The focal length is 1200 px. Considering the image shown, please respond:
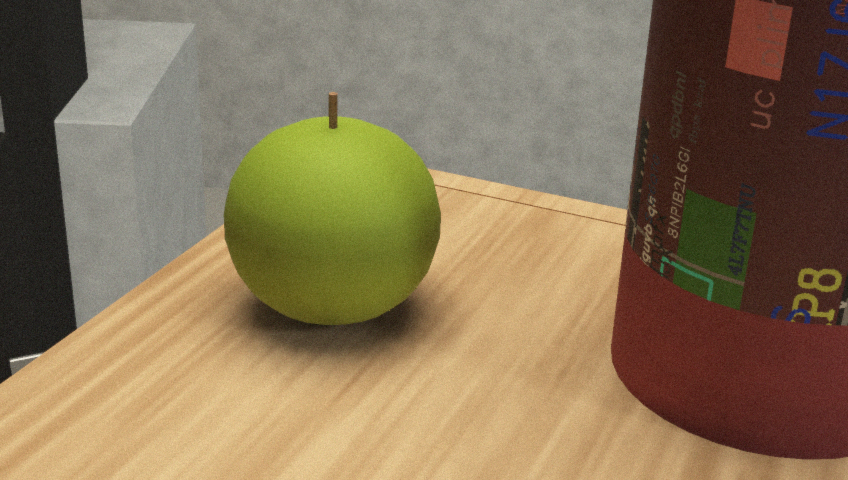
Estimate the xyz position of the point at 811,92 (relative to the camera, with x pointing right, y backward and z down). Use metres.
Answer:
(0.086, -0.268, -0.033)

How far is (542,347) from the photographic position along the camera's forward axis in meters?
0.354

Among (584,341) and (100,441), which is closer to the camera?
(100,441)

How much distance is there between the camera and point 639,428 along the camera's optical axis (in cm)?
31.9

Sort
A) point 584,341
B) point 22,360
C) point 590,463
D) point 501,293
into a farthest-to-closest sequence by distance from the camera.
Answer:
point 22,360 → point 501,293 → point 584,341 → point 590,463

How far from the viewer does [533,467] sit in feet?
0.993

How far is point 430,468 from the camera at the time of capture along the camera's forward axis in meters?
0.301

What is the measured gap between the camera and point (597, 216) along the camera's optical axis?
43.5cm

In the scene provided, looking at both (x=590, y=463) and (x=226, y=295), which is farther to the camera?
(x=226, y=295)

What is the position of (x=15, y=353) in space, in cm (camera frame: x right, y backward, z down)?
(-33.5, -98.7, 9.3)

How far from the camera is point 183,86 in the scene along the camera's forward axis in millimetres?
2227

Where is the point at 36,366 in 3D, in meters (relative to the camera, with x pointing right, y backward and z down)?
(-0.108, -0.336, 0.035)

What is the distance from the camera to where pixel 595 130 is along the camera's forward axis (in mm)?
3223

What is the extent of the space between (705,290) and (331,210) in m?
0.101

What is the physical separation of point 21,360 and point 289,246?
0.559 metres

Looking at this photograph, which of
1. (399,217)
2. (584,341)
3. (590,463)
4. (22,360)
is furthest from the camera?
(22,360)

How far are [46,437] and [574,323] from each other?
6.15 inches

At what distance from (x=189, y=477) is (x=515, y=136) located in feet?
9.823

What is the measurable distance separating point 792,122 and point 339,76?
300.1 cm

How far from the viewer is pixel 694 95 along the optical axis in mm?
287

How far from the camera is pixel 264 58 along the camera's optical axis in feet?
10.589

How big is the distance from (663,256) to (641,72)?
2909 millimetres

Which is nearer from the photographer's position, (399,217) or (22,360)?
(399,217)
